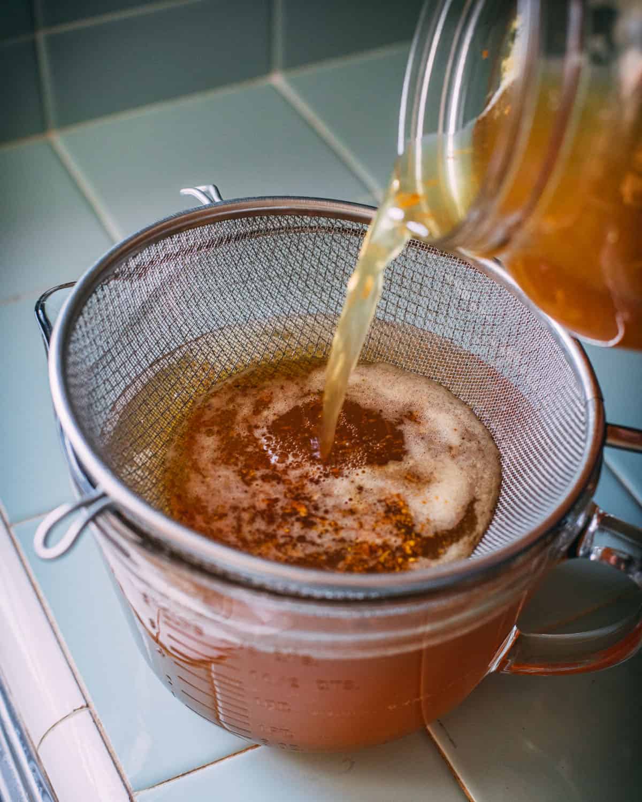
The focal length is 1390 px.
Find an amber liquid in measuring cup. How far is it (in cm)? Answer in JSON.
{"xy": [316, 640], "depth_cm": 45.2}
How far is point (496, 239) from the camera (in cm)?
45.3
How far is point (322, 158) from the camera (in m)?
0.81
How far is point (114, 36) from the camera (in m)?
0.78
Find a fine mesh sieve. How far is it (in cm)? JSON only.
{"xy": [288, 314], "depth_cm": 61.8}
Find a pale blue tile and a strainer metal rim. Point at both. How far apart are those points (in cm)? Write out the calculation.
Pale blue tile: at (208, 155), depth ≈ 80.4 cm
Strainer metal rim: at (261, 565), depth ≈ 43.5 cm
Difference in the image plane ≈ 19.8 cm
Depth difference = 80.4 − 43.5 = 36.9 cm
Distance = √(difference in the image plane² + depth difference²) = √(19.8² + 36.9²) = 41.9 cm
